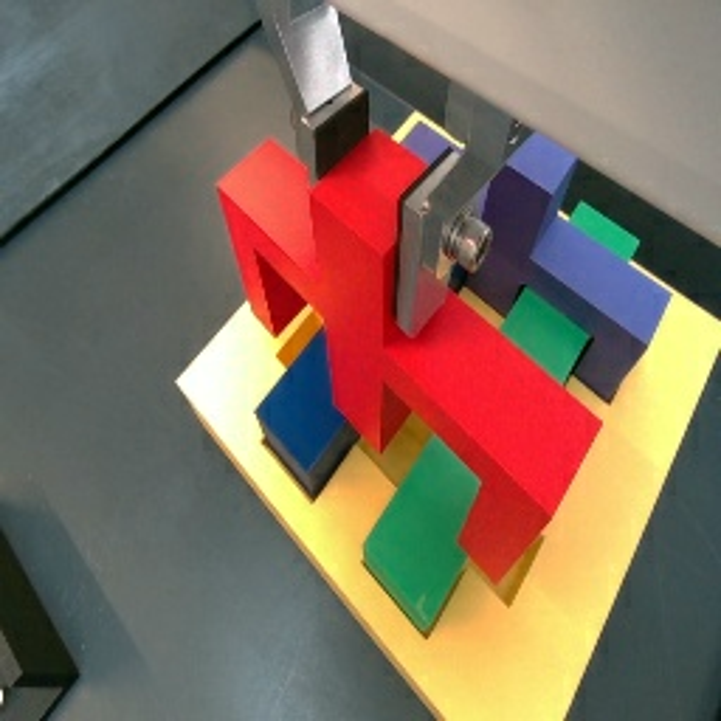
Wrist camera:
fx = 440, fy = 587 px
### the spot at (561, 511) vs the spot at (443, 246), which is further away
the spot at (561, 511)

### Give the depth of the board at (635, 522) relative to the camera. In cm, please.
approx. 22 centimetres

### Checking: how far is the spot at (688, 497) from my camera right now (cm)?
approx. 27 centimetres

### Find which of the spot at (623, 412) and the spot at (550, 483) lies farther from the camera.
the spot at (623, 412)

### Between the spot at (18, 468) and the board at (635, 522), how far is it (cm)?
approx. 37 centimetres

